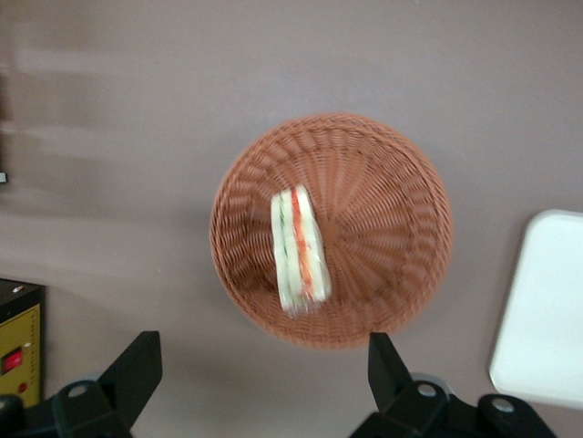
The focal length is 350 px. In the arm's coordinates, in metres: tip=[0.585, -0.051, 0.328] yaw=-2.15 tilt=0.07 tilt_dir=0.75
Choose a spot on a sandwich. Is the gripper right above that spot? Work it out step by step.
Sandwich: pixel (299, 248)
Where the gripper would land: (295, 238)
Gap right in the picture ~ 0.004 m
Gap up in the picture ~ -0.010 m
Picture right, in the arm's axes = (cos(yaw), sin(yaw)) = (cos(-2.15), sin(-2.15)) = (-0.547, -0.837)
Picture up, in the arm's axes = (-sin(yaw), cos(yaw)) = (0.837, -0.547)
Move = gap right * picture right + gap up * picture up = 0.004 * (-0.547, -0.837) + (-0.010) * (0.837, -0.547) = (-0.011, 0.002) m
New position = tip + move = (0.585, -0.051) + (-0.011, 0.002) = (0.574, -0.049) m
Length of the move = sqrt((-0.011)**2 + 0.002**2) = 0.011 m
Lined up (within 0.02 m)? 0.011 < 0.02, so yes
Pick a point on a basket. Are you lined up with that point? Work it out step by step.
Basket: pixel (383, 229)
Where the gripper would land: (295, 238)
Gap right in the picture ~ 0.110 m
Gap up in the picture ~ -0.001 m
Picture right, in the arm's axes = (cos(yaw), sin(yaw)) = (cos(-2.15), sin(-2.15)) = (-0.547, -0.837)
Picture up, in the arm's axes = (-sin(yaw), cos(yaw)) = (0.837, -0.547)
Move = gap right * picture right + gap up * picture up = 0.110 * (-0.547, -0.837) + (-0.001) * (0.837, -0.547) = (-0.061, -0.092) m
New position = tip + move = (0.585, -0.051) + (-0.061, -0.092) = (0.524, -0.143) m
Length of the move = sqrt((-0.061)**2 + (-0.092)**2) = 0.110 m
Lined up (within 0.02 m)? 0.110 >= 0.02, so no
